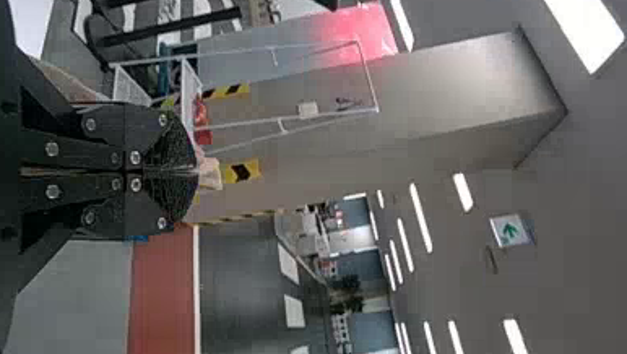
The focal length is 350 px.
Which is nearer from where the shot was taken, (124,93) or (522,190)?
(124,93)

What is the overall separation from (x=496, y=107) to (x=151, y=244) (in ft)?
7.68

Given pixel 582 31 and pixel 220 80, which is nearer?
pixel 582 31

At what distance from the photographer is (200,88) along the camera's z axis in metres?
2.37

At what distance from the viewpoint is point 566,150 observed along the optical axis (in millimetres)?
2151

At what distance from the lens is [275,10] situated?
10.01 m

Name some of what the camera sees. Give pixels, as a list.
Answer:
- towel (210, 172)

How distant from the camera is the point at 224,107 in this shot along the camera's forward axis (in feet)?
7.90

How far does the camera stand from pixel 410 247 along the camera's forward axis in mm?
7793

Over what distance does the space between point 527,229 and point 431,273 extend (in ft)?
13.07

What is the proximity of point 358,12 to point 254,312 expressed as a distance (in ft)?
11.64

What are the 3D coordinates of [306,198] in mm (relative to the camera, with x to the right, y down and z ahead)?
(-57, 169, 2739)

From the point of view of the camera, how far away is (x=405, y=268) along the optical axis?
8978 mm

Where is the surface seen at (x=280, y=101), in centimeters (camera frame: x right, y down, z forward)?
(-22.4, -50.9, 236.9)

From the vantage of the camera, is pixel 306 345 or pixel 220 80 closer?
pixel 220 80

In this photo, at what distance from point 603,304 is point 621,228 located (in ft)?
1.87

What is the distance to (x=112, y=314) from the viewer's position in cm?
181.7

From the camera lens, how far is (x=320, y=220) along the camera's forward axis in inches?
411.58
